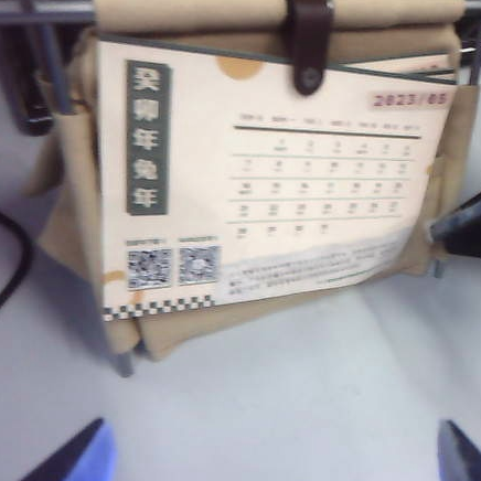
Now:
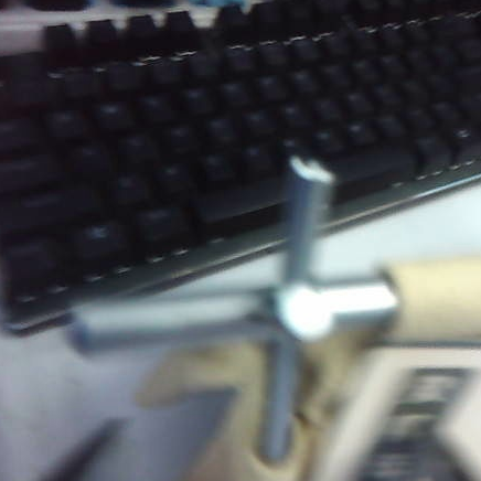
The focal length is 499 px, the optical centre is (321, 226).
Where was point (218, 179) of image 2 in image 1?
hidden
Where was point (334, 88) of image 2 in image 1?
hidden
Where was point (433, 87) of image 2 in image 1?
hidden
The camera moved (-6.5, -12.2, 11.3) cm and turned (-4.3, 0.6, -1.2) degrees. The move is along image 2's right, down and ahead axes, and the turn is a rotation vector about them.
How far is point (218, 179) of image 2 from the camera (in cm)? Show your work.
In image 1: hidden, so can't triangulate
Depth ≈ 20.6 cm
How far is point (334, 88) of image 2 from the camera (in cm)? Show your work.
In image 1: hidden, so can't triangulate
Depth ≈ 24.6 cm
